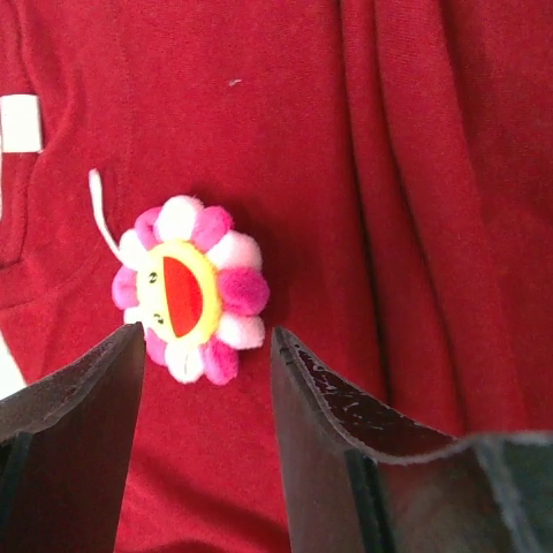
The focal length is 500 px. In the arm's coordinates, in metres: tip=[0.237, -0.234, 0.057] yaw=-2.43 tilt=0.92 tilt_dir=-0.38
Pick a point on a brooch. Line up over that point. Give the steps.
Brooch: at (192, 289)
Going straight down, the gripper lands at: (248, 323)
Offset right in the image ~ -0.021 m
Offset up in the image ~ 0.011 m
Image right, in the arm's axes = (cos(yaw), sin(yaw)) = (cos(-2.43), sin(-2.43)) = (-0.757, -0.653)
Image up, in the arm's axes = (-sin(yaw), cos(yaw)) = (0.653, -0.757)
Move = offset right * image right + offset up * image up = -0.021 * (-0.757, -0.653) + 0.011 * (0.653, -0.757) = (0.023, 0.005) m
Target = tip + move = (0.237, -0.234) + (0.023, 0.005) = (0.260, -0.229) m
Length of the move = sqrt(0.023**2 + 0.005**2) = 0.024 m
Lined up before the move (within 0.02 m)? 0.024 >= 0.02, so no
